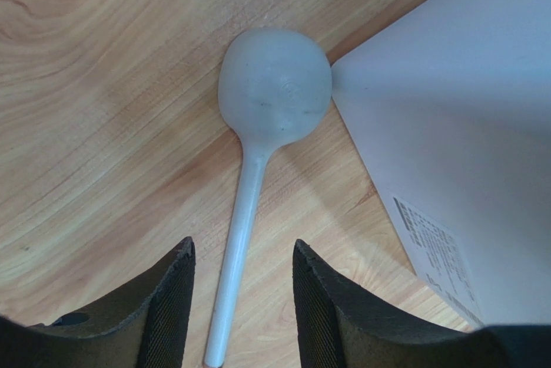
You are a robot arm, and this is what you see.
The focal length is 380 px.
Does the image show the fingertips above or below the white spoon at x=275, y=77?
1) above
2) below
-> 2
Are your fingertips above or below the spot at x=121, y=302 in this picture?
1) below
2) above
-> 2
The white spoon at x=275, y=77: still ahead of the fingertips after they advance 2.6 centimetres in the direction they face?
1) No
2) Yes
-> 2
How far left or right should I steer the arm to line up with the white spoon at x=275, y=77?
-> right 1.1 centimetres
